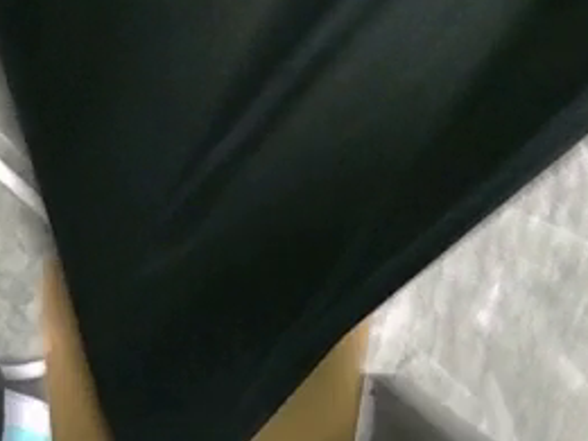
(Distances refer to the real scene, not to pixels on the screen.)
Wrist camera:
point 405,14 to point 550,109 straight line:
1.5 cm.
point 335,299 to point 374,290 straight line:
0.4 cm.
point 444,353 to point 238,82 straight line:
35.2 cm.
point 405,14 depth estimate:
7.6 cm.
point 374,290 observed depth:
8.9 cm.
camera range to point 550,109:
7.8 cm.
which farther point 238,82 or point 444,353:
Point 444,353.
